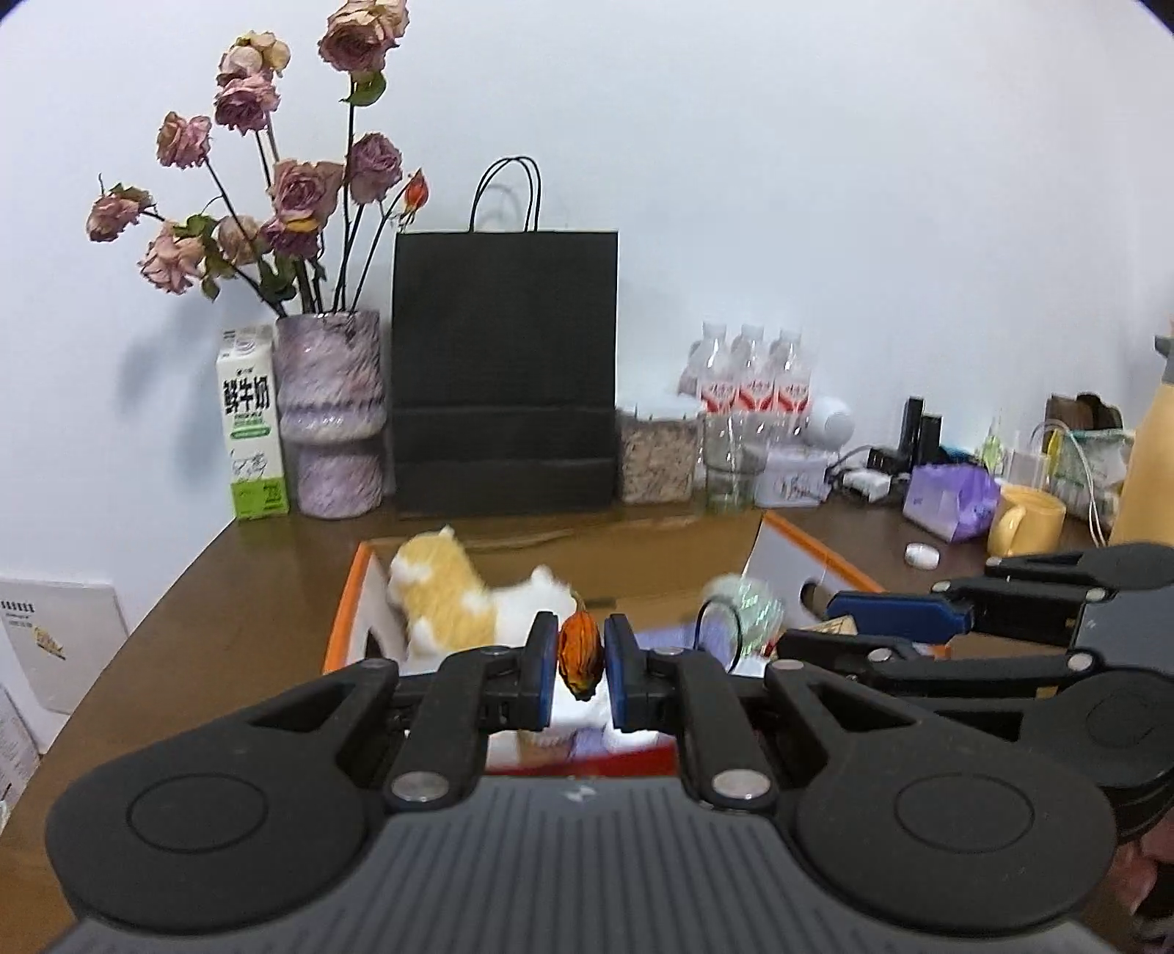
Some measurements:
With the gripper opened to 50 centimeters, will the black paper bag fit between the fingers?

yep

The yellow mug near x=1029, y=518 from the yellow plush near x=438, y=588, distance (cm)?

about 61.0 centimeters

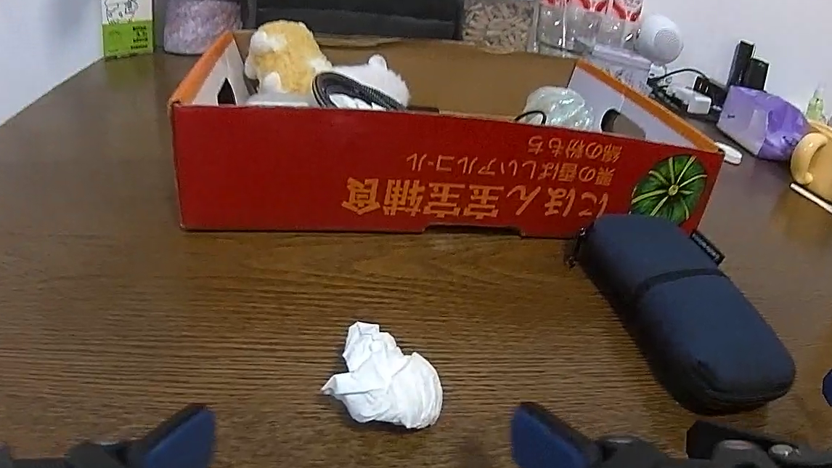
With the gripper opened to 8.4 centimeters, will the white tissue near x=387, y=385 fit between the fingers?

yep

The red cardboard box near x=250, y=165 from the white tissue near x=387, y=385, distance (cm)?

about 14.0 centimeters

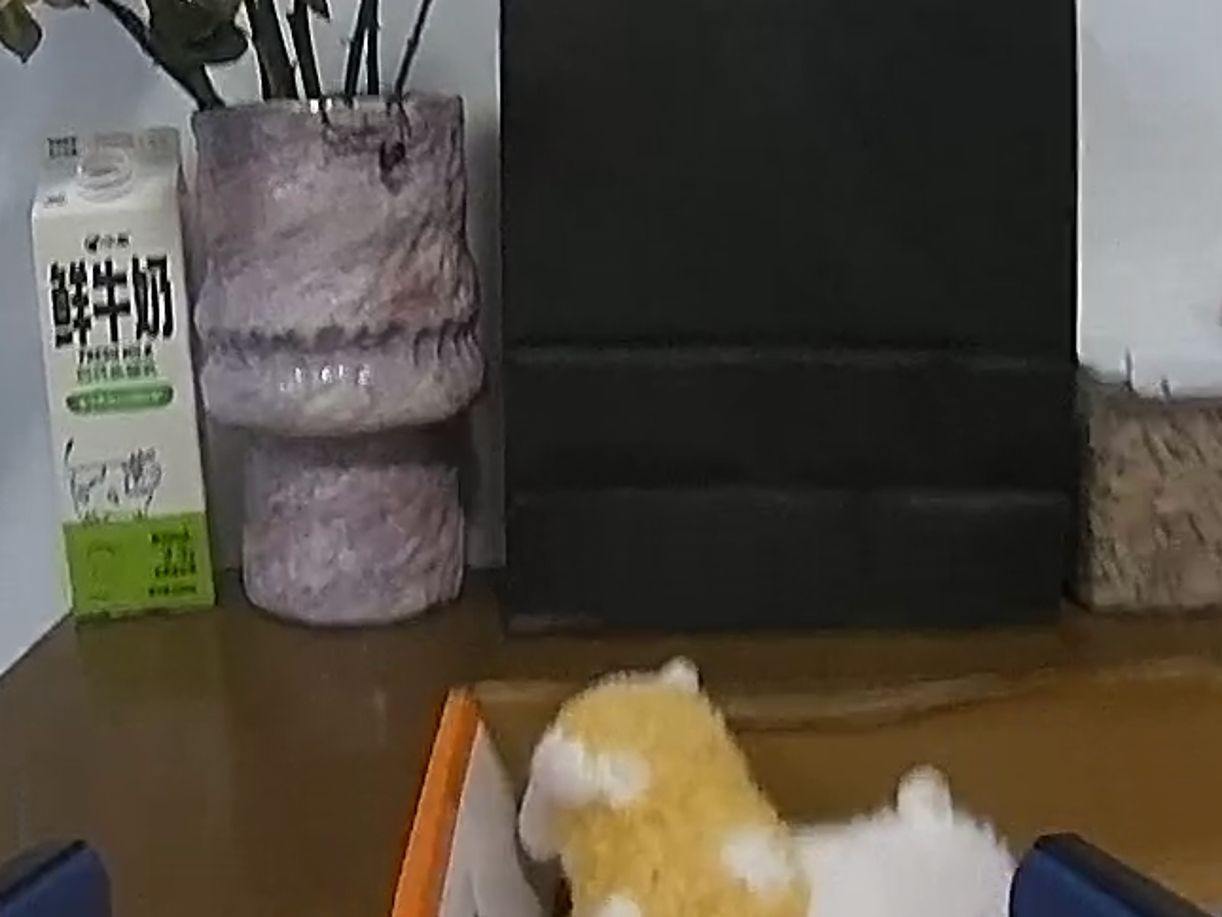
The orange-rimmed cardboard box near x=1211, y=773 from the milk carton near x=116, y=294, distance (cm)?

about 50.8 centimeters

